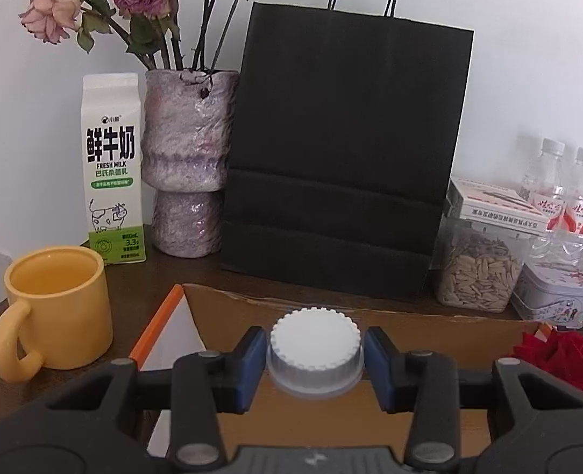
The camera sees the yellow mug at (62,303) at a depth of 275 mm.
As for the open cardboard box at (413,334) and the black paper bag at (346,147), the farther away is the black paper bag.
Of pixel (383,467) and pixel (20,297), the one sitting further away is pixel (20,297).
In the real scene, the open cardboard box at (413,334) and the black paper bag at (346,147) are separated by 219 mm, point to point.
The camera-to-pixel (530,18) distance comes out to 426 mm.
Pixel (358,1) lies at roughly 462 mm from the camera.
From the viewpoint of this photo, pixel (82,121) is 400 mm away.
